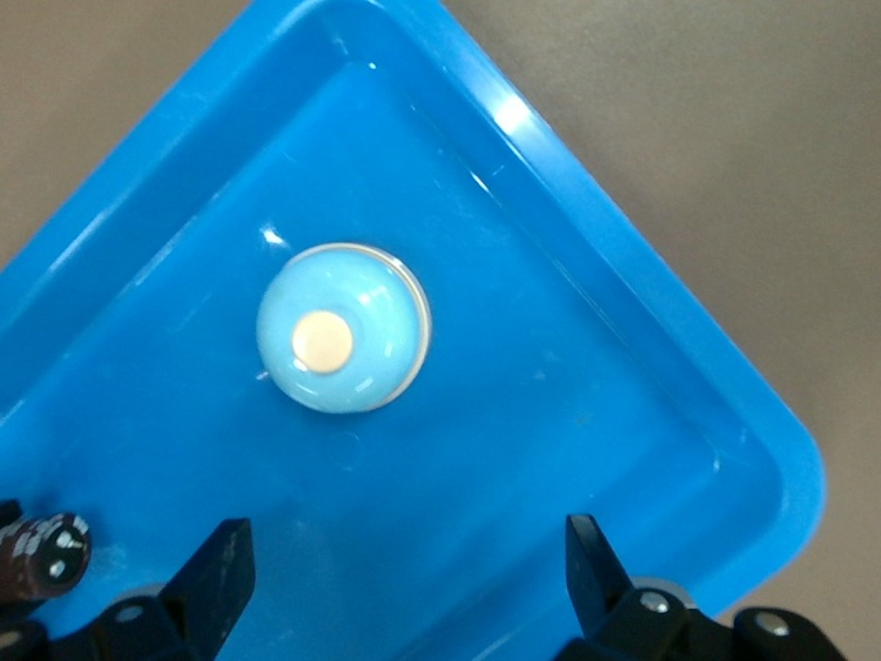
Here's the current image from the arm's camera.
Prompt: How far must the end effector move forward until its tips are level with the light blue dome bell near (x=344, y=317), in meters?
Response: Roughly 0.018 m ahead of the tips.

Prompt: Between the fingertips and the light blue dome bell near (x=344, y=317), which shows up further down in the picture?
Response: In the picture, the fingertips appear further down.

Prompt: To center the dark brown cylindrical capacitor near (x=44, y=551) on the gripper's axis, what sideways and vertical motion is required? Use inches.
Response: It's 5.7 in left and 1.2 in down in the gripper's frame.

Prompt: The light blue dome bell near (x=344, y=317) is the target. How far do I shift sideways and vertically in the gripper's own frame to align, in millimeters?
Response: The in-plane displacement from the gripper axis to the light blue dome bell near (x=344, y=317) amounts to 21 mm left and 63 mm up.

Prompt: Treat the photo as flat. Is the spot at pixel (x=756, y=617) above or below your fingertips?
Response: In the photo, the spot at pixel (x=756, y=617) is below the fingertips.

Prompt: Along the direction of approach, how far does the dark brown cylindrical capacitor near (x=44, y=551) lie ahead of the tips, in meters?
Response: The dark brown cylindrical capacitor near (x=44, y=551): 0.042 m.

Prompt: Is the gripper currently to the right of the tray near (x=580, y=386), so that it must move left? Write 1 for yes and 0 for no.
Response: 0

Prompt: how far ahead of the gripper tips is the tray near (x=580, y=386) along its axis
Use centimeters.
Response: About 5.1 cm along the axis.

